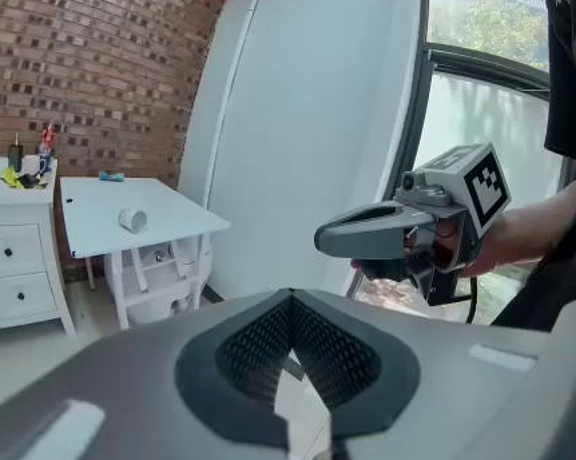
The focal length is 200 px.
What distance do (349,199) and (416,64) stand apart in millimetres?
772

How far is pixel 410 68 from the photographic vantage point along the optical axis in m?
0.60

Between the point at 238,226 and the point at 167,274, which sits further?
the point at 238,226

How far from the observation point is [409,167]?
32.70 inches

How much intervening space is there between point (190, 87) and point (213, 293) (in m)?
1.49

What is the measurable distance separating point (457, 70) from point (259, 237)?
1349 mm

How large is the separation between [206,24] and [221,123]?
0.85 metres

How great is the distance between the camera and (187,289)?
0.88 meters

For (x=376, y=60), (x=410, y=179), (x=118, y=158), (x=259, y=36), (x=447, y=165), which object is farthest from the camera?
(x=118, y=158)

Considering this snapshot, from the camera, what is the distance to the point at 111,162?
0.97 metres

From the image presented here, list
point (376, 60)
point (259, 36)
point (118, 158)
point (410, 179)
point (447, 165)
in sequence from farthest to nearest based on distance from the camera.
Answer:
1. point (118, 158)
2. point (259, 36)
3. point (376, 60)
4. point (410, 179)
5. point (447, 165)

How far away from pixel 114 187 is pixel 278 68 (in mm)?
1049

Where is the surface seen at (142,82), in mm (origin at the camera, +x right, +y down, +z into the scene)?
(-918, -867, 878)

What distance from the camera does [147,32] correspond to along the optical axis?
0.72m

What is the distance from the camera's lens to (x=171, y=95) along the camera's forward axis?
3.520 ft

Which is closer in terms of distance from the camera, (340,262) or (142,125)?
(340,262)

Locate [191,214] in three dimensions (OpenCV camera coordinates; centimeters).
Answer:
(-42.6, -5.9, 84.9)

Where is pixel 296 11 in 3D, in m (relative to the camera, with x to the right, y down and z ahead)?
(0.038, -1.160, 0.703)

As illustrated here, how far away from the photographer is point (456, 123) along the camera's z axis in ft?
2.34

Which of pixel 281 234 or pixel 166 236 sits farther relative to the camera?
pixel 281 234

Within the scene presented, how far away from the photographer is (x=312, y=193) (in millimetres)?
869

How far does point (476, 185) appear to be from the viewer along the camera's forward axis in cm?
12.4

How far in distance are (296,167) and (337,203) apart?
0.26 m
